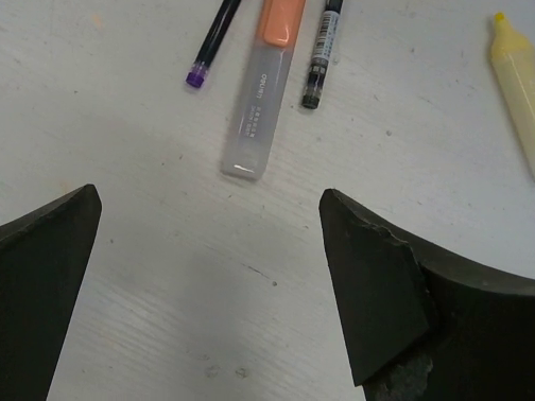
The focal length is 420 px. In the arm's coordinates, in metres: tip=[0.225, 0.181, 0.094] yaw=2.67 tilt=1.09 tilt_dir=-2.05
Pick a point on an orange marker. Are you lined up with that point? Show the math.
Orange marker: pixel (265, 91)
Going straight down, the gripper lands at: (211, 212)
Error right in the image ≈ 0.029 m
Error up in the image ≈ 0.064 m
Image right, in the arm's axes = (cos(yaw), sin(yaw)) = (cos(2.67), sin(2.67)) = (-0.891, 0.454)
Image up, in the arm's axes = (-sin(yaw), cos(yaw)) = (-0.454, -0.891)
Move = error right × image right + error up × image up = 0.029 × (-0.891, 0.454) + 0.064 × (-0.454, -0.891) = (-0.055, -0.044) m
Goal = tip + move = (0.225, 0.181) + (-0.055, -0.044) = (0.170, 0.137) m
Length of the move = √((-0.055)² + (-0.044)²) = 0.070 m
Lined up (within 0.02 m)? 0.070 ≥ 0.02, so no
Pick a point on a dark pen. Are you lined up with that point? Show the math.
Dark pen: pixel (329, 19)
Going straight down, the gripper lands at: (211, 212)
Error right in the image ≈ 0.067 m
Error up in the image ≈ 0.109 m
Image right, in the arm's axes = (cos(yaw), sin(yaw)) = (cos(2.67), sin(2.67)) = (-0.891, 0.454)
Image up, in the arm's axes = (-sin(yaw), cos(yaw)) = (-0.454, -0.891)
Move = error right × image right + error up × image up = 0.067 × (-0.891, 0.454) + 0.109 × (-0.454, -0.891) = (-0.109, -0.067) m
Goal = tip + move = (0.225, 0.181) + (-0.109, -0.067) = (0.116, 0.114) m
Length of the move = √((-0.109)² + (-0.067)²) = 0.128 m
Lined up (within 0.02 m)? 0.128 ≥ 0.02, so no
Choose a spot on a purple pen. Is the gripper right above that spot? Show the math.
Purple pen: pixel (231, 1)
Going straight down, the gripper lands at: (211, 212)
Error right in the image ≈ 0.011 m
Error up in the image ≈ 0.120 m
Image right, in the arm's axes = (cos(yaw), sin(yaw)) = (cos(2.67), sin(2.67)) = (-0.891, 0.454)
Image up, in the arm's axes = (-sin(yaw), cos(yaw)) = (-0.454, -0.891)
Move = error right × image right + error up × image up = 0.011 × (-0.891, 0.454) + 0.120 × (-0.454, -0.891) = (-0.064, -0.102) m
Goal = tip + move = (0.225, 0.181) + (-0.064, -0.102) = (0.161, 0.079) m
Length of the move = √((-0.064)² + (-0.102)²) = 0.120 m
Lined up (within 0.02 m)? 0.120 ≥ 0.02, so no
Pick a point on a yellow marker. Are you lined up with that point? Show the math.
Yellow marker: pixel (530, 99)
Going straight down, the gripper lands at: (211, 212)
Error right in the image ≈ 0.180 m
Error up in the image ≈ 0.064 m
Image right, in the arm's axes = (cos(yaw), sin(yaw)) = (cos(2.67), sin(2.67)) = (-0.891, 0.454)
Image up, in the arm's axes = (-sin(yaw), cos(yaw)) = (-0.454, -0.891)
Move = error right × image right + error up × image up = 0.180 × (-0.891, 0.454) + 0.064 × (-0.454, -0.891) = (-0.189, 0.025) m
Goal = tip + move = (0.225, 0.181) + (-0.189, 0.025) = (0.036, 0.206) m
Length of the move = √((-0.189)² + 0.025²) = 0.191 m
Lined up (within 0.02 m)? 0.191 ≥ 0.02, so no
